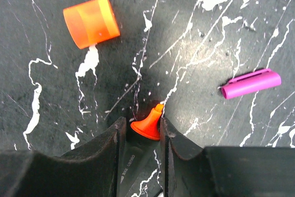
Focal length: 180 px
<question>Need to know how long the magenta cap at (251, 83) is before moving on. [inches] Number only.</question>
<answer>1.7</answer>
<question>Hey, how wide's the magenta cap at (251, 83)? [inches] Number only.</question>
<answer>0.6</answer>
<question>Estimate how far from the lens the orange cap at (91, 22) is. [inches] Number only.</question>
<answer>4.6</answer>
